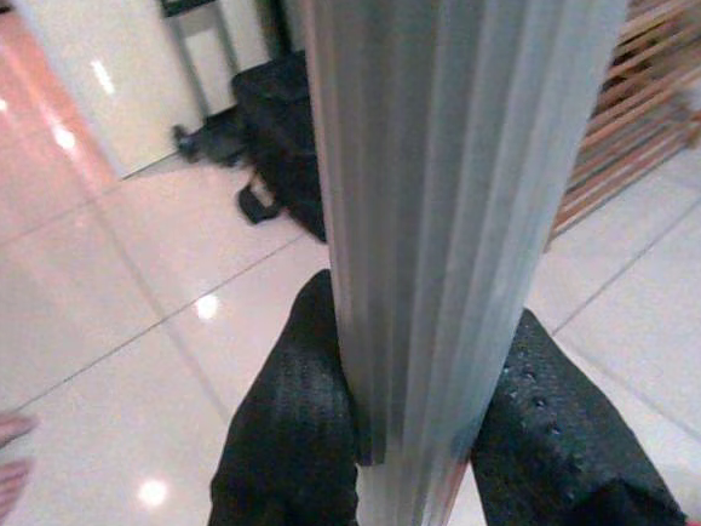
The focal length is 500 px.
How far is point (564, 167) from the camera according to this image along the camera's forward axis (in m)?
0.054

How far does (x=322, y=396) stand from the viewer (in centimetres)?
6.3

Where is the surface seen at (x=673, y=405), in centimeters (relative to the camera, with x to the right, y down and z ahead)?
(51.6, 22.7, 77.9)

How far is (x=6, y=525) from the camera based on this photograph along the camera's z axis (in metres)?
0.808

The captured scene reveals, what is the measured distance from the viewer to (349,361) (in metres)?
0.065

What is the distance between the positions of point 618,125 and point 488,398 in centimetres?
90.9

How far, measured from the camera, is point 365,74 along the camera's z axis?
0.050 m

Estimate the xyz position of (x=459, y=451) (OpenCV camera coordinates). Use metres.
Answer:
(0.016, 0.028, 0.074)

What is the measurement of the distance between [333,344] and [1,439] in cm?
106.1

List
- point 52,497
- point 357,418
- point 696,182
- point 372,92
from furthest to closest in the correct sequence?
point 696,182 > point 52,497 > point 357,418 > point 372,92

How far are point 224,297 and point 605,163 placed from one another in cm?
88.9

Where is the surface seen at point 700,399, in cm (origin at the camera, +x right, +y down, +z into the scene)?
(55.9, 21.8, 77.9)

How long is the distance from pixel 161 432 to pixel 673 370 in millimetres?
876

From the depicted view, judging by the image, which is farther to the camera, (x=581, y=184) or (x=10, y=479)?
(x=581, y=184)

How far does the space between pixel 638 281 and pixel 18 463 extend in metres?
1.153

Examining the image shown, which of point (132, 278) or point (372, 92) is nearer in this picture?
point (372, 92)

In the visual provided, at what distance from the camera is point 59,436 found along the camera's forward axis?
2.906 feet

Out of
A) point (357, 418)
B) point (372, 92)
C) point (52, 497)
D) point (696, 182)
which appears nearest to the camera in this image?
point (372, 92)

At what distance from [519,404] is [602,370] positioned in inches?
34.80

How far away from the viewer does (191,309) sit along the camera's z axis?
1023 mm

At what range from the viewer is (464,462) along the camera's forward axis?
0.080 metres

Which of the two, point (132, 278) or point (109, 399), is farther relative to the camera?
point (132, 278)

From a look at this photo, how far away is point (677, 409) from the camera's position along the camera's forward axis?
0.774m
